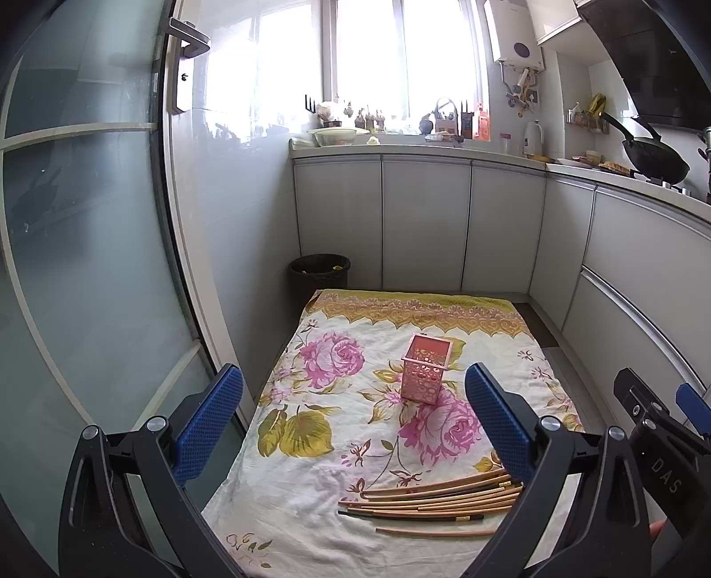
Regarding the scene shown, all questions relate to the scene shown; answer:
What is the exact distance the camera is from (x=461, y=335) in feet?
2.082

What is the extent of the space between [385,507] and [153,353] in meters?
0.392

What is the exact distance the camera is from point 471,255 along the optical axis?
123.3 centimetres

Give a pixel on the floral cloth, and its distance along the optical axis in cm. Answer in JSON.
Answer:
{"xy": [310, 489], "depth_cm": 31.2}

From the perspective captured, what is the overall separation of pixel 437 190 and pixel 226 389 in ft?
3.946

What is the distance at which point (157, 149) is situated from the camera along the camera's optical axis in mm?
278

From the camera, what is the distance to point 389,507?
283mm

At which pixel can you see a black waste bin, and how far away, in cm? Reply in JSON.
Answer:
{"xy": [319, 276], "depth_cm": 103.1}

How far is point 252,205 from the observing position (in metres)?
0.820

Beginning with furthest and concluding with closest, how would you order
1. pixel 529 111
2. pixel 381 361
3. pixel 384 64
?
1. pixel 384 64
2. pixel 529 111
3. pixel 381 361

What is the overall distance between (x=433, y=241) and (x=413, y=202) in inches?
8.03

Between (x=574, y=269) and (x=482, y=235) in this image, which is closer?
(x=574, y=269)

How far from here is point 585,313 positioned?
77.0cm

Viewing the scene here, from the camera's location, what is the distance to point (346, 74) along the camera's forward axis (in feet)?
4.736

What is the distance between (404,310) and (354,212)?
0.639 meters

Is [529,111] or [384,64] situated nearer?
[529,111]

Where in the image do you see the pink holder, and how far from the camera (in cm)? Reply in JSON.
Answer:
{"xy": [424, 373], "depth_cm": 43.4}

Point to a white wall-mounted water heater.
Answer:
(517, 33)

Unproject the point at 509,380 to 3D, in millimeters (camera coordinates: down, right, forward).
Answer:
(186, 318, 485)

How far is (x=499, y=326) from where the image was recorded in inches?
25.70

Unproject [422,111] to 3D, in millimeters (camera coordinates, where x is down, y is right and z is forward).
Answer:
(-1181, 438, 1492)

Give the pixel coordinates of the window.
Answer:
[400,53]
